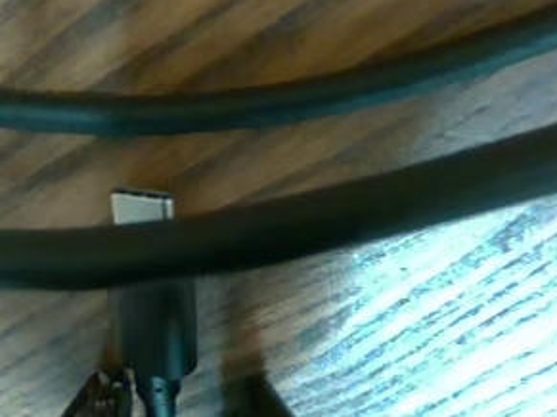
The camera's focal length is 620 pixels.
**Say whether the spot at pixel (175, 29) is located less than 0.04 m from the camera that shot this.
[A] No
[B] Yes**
[A]

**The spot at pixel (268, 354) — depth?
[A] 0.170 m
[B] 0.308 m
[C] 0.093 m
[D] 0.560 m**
[C]

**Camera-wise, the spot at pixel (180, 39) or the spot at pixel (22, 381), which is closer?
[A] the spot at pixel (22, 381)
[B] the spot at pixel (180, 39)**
[B]

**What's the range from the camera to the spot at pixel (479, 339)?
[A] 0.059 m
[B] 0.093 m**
[B]

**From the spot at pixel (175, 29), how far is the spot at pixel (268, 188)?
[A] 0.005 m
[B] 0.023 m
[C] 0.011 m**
[B]

